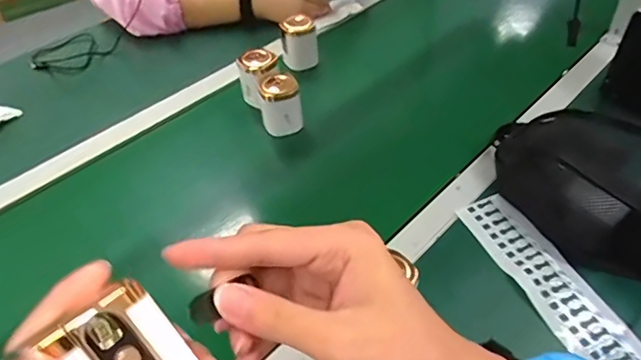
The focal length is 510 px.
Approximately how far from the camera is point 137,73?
94.1 cm

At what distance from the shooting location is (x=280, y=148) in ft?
2.553

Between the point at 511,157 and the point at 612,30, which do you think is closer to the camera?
the point at 511,157

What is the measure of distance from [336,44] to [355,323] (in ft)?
3.394

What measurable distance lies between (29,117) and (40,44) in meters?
0.226

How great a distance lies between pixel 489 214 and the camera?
642 millimetres

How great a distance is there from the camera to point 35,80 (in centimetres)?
92.7

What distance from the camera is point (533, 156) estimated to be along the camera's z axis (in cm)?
62.9

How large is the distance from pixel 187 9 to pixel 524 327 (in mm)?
801

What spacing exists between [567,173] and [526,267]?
0.422 feet

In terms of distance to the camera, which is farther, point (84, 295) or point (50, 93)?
point (50, 93)

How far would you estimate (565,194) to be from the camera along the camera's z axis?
0.600m

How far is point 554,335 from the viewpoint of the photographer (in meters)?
0.513

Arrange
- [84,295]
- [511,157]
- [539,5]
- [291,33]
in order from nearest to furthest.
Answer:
1. [84,295]
2. [511,157]
3. [291,33]
4. [539,5]

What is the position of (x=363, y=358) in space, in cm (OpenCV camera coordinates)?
(2.1, 8.6, 23.8)

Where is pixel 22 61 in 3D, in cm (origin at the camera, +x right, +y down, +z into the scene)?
(-51.3, -20.2, 97.4)

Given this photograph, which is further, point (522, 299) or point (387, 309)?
point (522, 299)

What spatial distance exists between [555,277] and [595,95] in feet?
1.258

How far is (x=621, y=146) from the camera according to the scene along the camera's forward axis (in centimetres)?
67.2

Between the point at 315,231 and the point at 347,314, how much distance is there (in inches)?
1.74

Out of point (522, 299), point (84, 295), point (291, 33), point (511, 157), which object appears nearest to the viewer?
point (84, 295)

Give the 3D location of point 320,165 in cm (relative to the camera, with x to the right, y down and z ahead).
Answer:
(0.4, -2.0, 80.1)

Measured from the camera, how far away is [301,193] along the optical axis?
2.608 feet
